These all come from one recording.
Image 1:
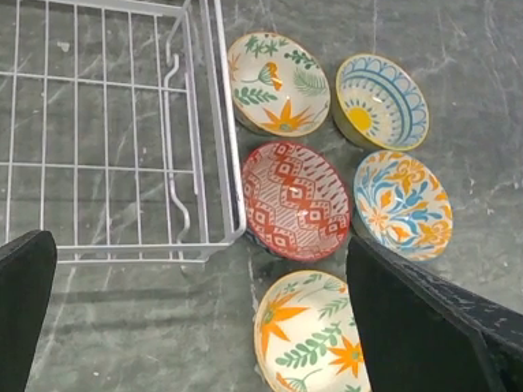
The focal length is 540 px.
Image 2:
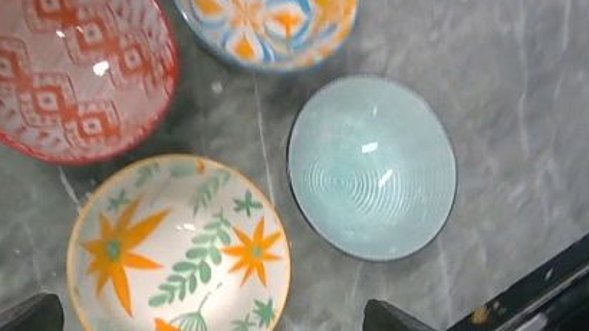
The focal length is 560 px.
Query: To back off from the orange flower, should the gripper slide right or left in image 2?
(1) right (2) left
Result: 1
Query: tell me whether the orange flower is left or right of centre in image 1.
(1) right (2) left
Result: 1
